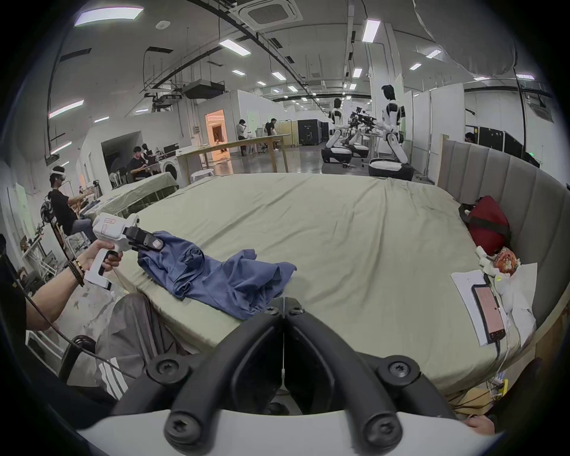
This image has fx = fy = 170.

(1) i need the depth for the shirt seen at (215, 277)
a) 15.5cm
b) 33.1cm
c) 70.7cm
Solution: b
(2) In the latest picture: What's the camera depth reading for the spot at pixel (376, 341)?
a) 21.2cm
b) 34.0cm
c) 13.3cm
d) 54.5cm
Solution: a
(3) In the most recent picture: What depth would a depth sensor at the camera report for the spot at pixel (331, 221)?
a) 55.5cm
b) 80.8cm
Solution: a
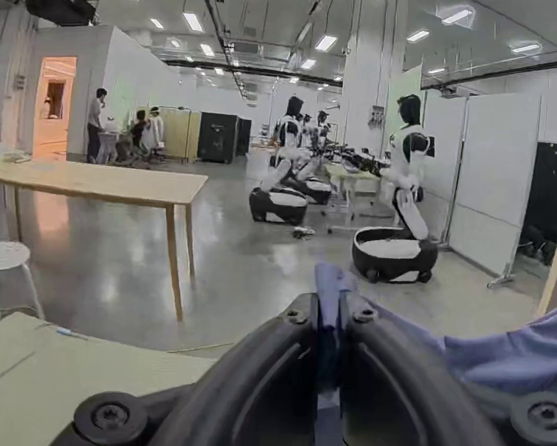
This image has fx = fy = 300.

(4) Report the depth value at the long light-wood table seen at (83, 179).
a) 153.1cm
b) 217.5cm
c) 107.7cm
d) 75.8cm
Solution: a
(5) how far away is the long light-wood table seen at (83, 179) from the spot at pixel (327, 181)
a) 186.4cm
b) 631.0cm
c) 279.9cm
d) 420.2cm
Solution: d
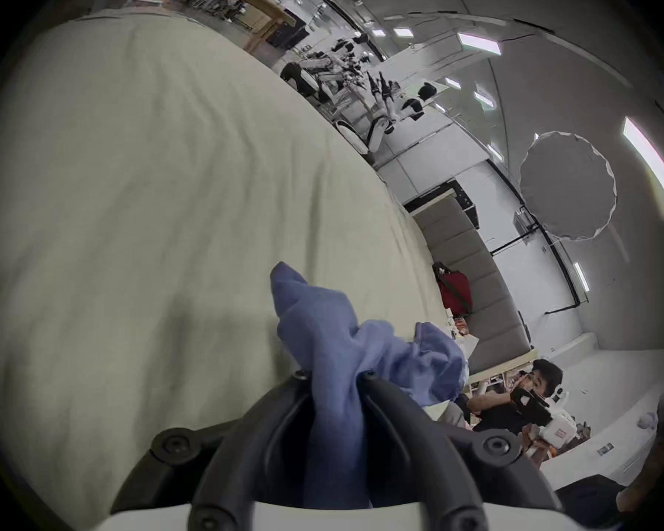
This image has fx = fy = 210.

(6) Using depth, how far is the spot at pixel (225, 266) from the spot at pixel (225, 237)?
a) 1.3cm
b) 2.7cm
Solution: b
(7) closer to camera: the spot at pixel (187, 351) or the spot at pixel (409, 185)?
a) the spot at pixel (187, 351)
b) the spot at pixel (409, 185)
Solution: a
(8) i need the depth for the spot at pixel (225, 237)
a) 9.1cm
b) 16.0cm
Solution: b
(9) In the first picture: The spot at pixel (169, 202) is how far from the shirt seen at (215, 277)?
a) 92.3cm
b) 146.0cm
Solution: a
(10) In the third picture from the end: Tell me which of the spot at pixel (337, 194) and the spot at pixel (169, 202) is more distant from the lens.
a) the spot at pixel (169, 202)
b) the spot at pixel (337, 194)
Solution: a
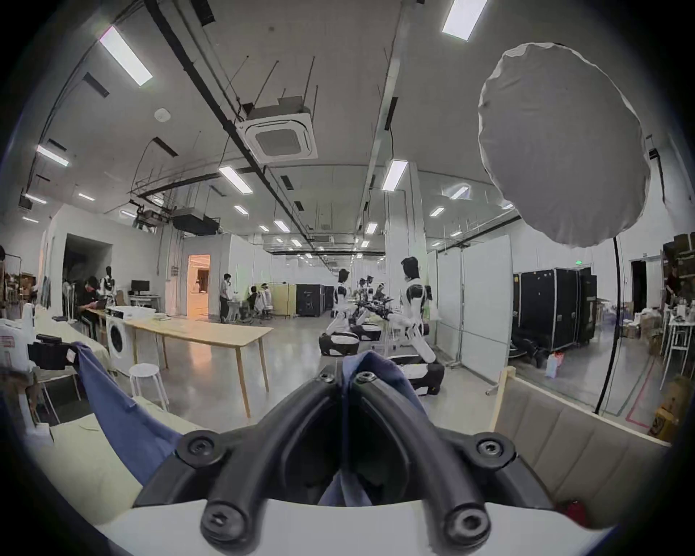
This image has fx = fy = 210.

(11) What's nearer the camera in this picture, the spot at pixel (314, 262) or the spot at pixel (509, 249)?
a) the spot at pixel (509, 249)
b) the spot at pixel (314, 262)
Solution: a
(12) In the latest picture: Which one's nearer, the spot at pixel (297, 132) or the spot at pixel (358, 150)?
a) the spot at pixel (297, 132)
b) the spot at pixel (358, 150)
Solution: a
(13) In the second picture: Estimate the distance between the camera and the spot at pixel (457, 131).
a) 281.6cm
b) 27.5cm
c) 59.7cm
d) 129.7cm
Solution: a
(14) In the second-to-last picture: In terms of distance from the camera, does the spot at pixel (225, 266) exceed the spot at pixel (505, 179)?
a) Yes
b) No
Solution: b
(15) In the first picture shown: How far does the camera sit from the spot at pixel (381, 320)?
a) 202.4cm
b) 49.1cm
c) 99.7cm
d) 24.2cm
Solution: d
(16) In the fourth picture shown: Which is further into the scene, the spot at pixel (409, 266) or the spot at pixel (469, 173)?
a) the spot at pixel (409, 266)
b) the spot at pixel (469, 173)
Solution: b
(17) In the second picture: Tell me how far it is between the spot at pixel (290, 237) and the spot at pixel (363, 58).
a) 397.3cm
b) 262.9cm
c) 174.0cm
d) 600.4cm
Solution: a
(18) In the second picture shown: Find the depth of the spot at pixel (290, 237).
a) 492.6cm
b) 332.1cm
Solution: b
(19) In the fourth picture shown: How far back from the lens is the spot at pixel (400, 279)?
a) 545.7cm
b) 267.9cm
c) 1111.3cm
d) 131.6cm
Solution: a
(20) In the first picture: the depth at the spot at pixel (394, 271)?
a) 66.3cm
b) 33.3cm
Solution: b
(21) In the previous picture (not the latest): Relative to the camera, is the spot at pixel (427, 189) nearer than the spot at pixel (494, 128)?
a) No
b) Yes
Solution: b
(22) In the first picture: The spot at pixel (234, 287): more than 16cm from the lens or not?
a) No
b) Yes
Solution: b
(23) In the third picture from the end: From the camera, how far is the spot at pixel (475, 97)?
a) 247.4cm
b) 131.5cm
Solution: a
